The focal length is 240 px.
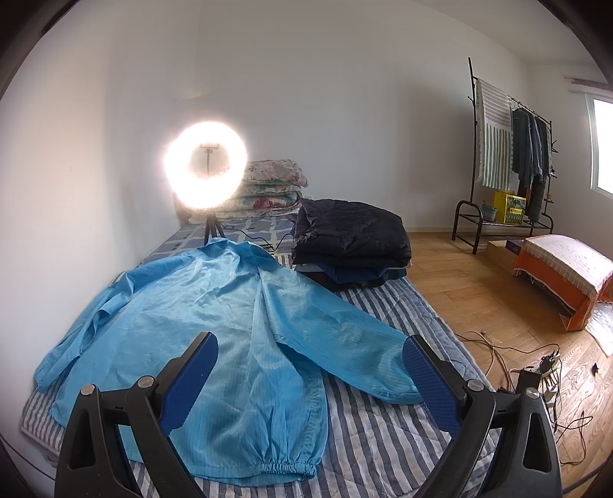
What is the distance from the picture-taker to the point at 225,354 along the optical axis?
41.0cm

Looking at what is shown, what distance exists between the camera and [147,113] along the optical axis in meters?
0.839

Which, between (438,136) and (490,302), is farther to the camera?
(438,136)

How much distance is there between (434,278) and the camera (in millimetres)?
1322

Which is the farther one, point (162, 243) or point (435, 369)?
point (162, 243)

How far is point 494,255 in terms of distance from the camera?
1.487 metres

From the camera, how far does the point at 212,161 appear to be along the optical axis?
0.750 m

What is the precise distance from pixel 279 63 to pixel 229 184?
1428 millimetres

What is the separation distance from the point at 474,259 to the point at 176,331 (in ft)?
6.409

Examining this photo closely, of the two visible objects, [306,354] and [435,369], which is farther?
[306,354]

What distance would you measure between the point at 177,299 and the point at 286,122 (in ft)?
5.219

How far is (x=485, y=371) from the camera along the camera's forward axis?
0.666 metres

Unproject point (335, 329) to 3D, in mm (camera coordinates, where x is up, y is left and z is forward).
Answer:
(-135, -63, 483)

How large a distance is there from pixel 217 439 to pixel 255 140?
1.869 metres

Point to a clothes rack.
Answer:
(474, 140)

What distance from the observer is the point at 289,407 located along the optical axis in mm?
320

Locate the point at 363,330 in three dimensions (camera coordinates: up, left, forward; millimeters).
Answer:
(-134, -119, 464)

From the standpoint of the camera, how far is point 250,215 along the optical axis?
1.404 metres
